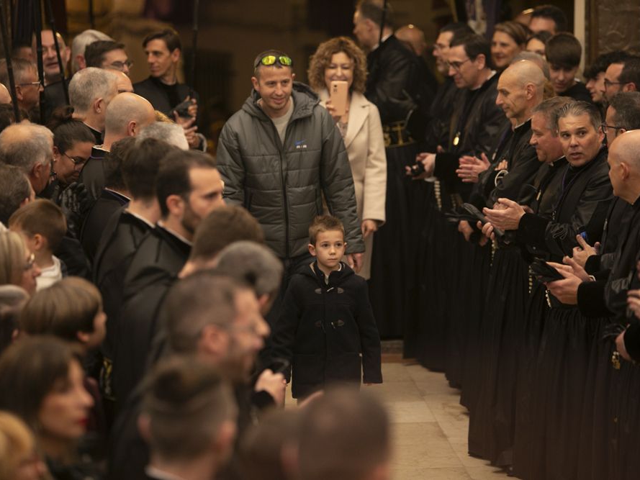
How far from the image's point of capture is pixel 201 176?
297 inches

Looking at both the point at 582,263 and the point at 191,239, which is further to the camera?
the point at 582,263

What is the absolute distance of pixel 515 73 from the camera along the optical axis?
12.5m

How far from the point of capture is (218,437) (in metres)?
5.08

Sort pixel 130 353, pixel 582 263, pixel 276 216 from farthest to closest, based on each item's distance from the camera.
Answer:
pixel 276 216
pixel 582 263
pixel 130 353

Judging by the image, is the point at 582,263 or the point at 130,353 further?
the point at 582,263

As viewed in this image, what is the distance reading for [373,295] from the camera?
16.8 metres

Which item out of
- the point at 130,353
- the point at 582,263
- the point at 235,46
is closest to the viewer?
the point at 130,353

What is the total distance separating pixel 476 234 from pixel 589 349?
3296 mm

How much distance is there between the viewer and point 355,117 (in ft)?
49.6

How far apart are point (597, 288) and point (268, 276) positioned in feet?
10.9

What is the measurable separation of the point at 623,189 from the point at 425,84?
843 centimetres

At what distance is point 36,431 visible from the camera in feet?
18.4

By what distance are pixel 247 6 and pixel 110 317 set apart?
13490 millimetres

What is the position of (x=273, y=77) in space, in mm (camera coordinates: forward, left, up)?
(12667, 262, 924)

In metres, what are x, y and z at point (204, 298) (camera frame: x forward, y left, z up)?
(5.71, 0.30, -0.15)

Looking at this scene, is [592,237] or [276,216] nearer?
[592,237]

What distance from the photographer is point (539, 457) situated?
1115 cm

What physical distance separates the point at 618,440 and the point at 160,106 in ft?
22.7

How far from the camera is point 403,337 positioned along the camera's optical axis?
16813 millimetres

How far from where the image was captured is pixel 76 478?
215 inches

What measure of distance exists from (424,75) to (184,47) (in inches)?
172

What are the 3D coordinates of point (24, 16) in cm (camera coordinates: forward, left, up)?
(1429, 190, 143)
